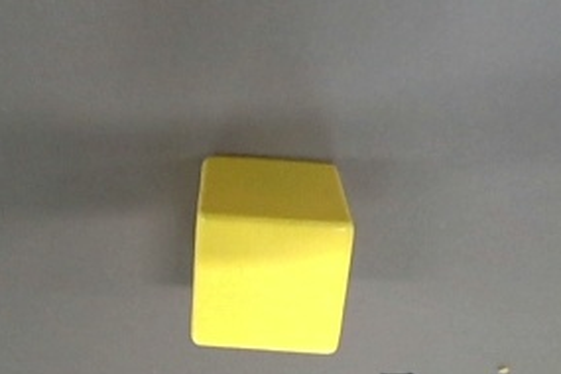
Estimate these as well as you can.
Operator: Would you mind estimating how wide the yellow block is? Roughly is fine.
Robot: Best guess: 5 centimetres.
